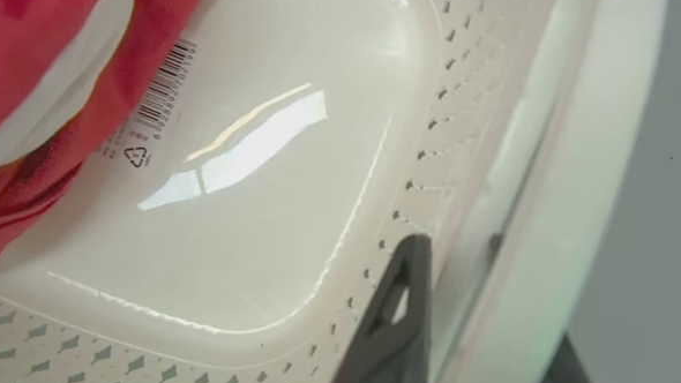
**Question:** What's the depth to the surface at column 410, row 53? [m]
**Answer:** It's roughly 0.268 meters from the lens.

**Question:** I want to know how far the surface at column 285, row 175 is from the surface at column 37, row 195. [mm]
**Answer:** My estimate is 97 millimeters.

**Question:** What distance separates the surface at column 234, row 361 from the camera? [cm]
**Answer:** Around 25.6 centimeters.

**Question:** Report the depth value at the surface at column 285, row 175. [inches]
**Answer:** The camera is 10.8 inches from the surface at column 285, row 175.

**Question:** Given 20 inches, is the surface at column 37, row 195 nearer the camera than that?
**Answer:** yes

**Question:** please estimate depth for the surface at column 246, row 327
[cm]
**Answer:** Around 26.6 centimeters.

